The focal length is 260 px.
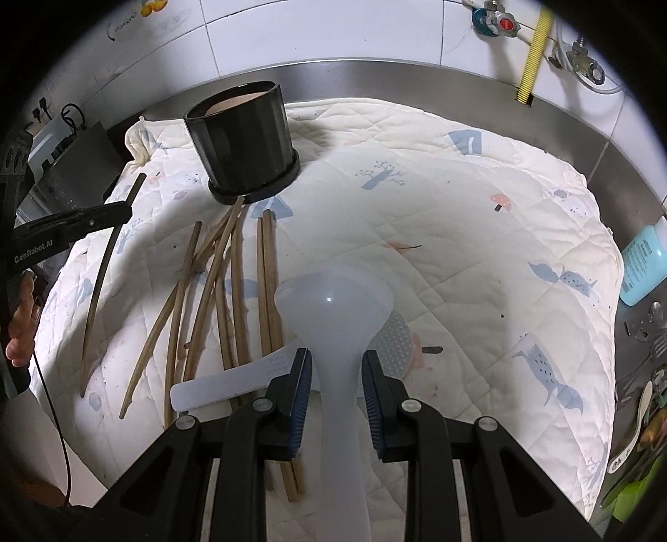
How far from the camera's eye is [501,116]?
236 mm

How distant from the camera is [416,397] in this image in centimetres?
14.6

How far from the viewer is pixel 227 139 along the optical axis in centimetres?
18.7

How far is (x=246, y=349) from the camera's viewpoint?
171 mm

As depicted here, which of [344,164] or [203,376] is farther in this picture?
[344,164]

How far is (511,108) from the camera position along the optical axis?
219 mm

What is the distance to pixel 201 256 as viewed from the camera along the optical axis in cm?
21.6

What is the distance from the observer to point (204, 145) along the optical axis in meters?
0.19

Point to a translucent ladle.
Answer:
(334, 304)

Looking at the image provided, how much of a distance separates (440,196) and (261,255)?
0.607ft

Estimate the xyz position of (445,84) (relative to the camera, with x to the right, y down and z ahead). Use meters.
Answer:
(0.141, -0.261, 0.226)

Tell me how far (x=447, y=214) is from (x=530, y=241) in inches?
3.72

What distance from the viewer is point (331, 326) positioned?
15.0cm

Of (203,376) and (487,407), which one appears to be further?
(203,376)

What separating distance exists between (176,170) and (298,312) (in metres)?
0.34

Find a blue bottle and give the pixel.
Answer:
[644, 267]

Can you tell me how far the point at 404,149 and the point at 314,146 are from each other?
0.381 ft

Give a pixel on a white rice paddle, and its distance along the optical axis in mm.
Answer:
(234,382), 146 mm

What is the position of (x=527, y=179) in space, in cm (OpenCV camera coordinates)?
(24.6, -14.0, 23.7)

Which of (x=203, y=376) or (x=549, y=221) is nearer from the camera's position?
(x=203, y=376)
